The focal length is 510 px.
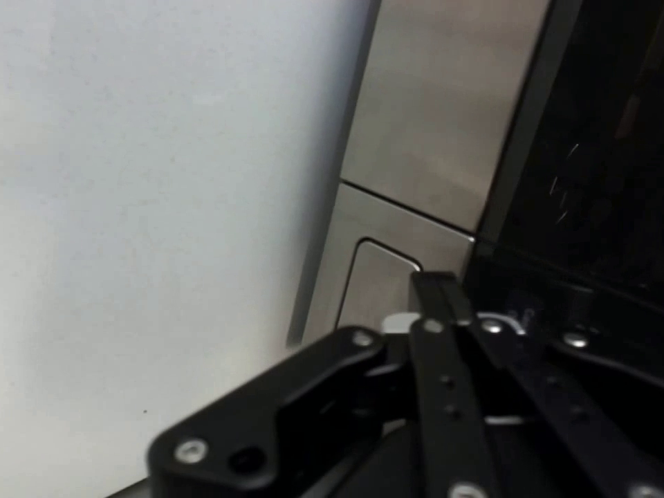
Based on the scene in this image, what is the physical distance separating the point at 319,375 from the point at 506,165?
0.097 m

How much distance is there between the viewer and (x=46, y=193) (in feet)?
0.482

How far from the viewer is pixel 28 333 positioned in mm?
159

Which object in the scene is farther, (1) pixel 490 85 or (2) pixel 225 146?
(2) pixel 225 146

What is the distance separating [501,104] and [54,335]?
0.531 feet

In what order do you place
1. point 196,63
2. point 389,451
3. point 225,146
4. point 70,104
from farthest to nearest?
point 225,146
point 196,63
point 70,104
point 389,451

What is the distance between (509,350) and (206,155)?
0.123 m

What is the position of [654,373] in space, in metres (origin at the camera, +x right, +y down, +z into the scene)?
(0.068, 0.026, 0.106)

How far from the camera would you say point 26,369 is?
0.163 m

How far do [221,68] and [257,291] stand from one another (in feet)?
0.324

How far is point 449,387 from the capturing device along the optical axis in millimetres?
96

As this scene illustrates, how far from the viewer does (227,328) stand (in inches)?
8.84

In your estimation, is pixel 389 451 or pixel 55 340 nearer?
pixel 389 451

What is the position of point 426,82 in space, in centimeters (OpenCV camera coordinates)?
(3.3, -5.8, 17.7)

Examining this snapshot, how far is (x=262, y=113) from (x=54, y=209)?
81 millimetres

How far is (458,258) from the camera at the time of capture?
0.580 ft

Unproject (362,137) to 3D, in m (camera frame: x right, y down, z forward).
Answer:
(0.012, -0.043, 0.197)

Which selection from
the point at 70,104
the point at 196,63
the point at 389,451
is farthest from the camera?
the point at 196,63

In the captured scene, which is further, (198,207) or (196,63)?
(198,207)

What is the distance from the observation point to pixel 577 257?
153 mm

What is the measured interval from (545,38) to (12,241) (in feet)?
0.542

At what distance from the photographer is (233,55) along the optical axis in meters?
0.175

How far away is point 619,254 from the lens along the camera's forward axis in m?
0.146
